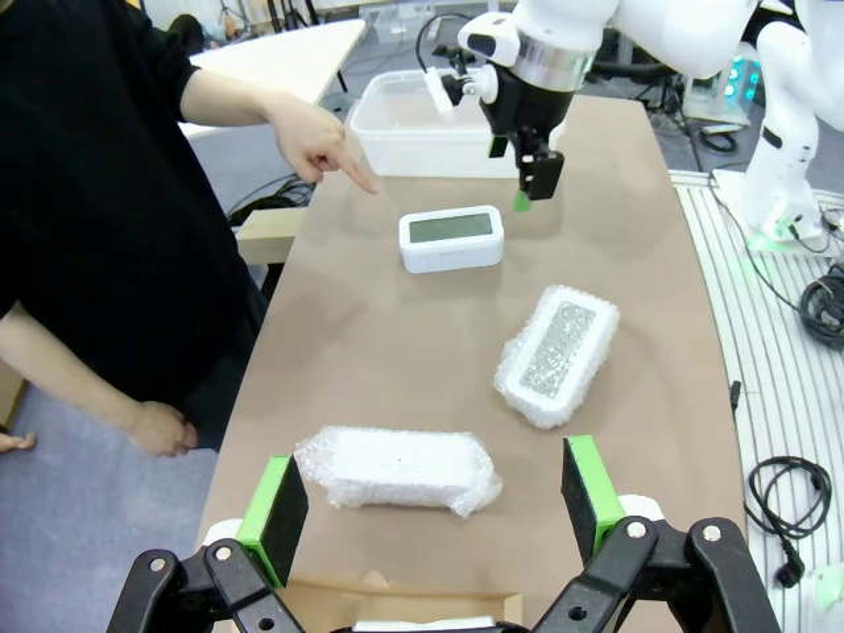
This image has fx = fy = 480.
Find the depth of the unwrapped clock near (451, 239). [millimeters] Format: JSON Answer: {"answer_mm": 609}
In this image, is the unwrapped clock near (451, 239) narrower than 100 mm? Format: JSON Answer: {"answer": true}
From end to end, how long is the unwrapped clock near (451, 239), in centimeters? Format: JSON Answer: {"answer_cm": 13.7}
